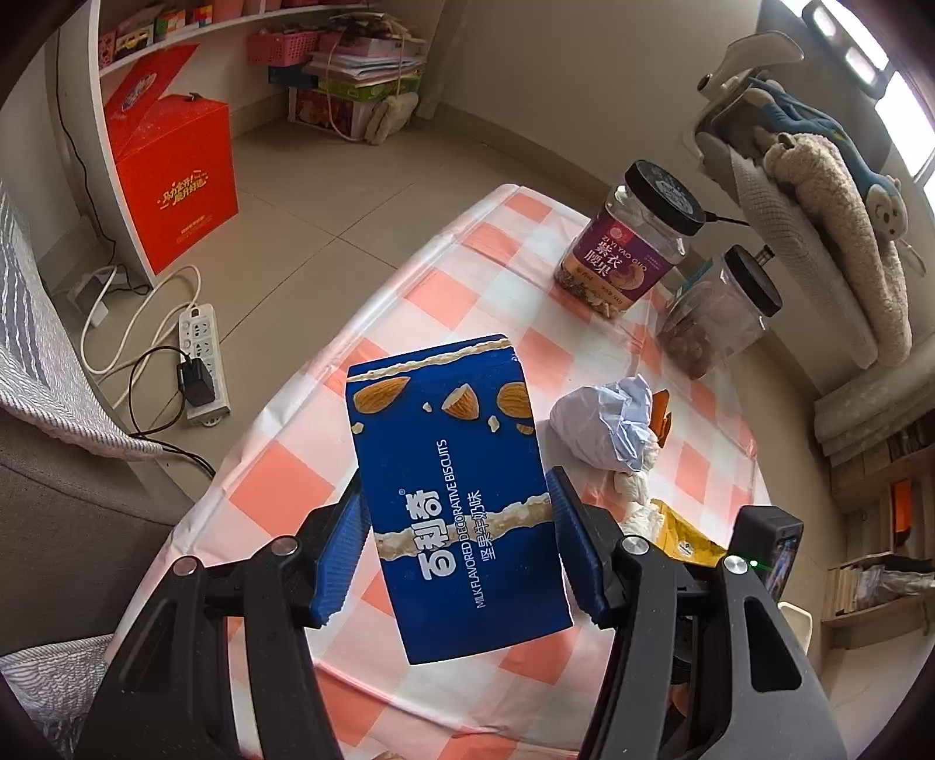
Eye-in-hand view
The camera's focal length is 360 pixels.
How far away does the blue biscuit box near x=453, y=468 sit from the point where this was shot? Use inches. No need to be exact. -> About 4 inches.
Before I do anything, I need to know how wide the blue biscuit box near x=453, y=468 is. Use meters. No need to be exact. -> About 0.05 meters.
